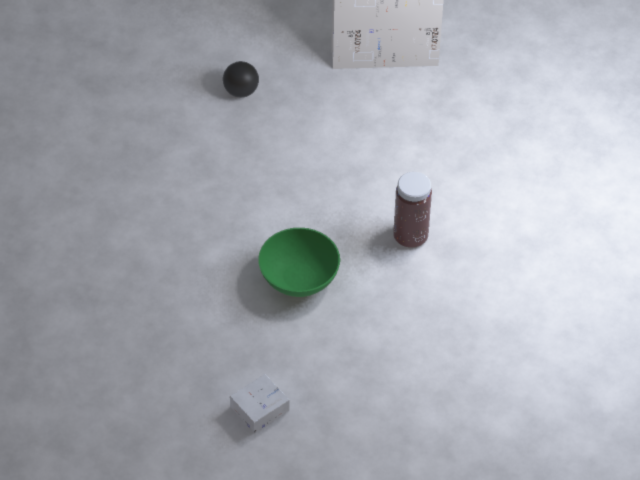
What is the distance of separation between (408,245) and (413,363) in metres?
0.242

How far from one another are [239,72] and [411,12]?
329 millimetres

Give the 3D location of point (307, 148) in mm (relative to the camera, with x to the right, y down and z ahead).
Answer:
(-22, -165, 3883)

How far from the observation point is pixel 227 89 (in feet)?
12.890

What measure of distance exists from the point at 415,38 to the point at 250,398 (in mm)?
822

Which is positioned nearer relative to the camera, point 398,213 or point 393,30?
point 398,213

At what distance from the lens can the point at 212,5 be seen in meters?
4.106

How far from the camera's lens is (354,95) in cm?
396.5

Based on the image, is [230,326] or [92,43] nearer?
[230,326]

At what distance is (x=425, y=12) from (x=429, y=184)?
0.406 meters

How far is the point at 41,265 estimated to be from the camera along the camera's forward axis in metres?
3.710

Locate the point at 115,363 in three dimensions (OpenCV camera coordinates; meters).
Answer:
(-0.339, 0.205, 3.583)

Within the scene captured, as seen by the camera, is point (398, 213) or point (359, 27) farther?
point (359, 27)

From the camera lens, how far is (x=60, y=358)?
3.588 m

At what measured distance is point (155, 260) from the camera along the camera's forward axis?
146.44 inches

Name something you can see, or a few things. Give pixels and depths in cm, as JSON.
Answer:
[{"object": "jar", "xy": [412, 209], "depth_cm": 365.5}]

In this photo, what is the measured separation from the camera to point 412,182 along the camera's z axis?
3.651m

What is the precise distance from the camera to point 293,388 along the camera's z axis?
3.555 m
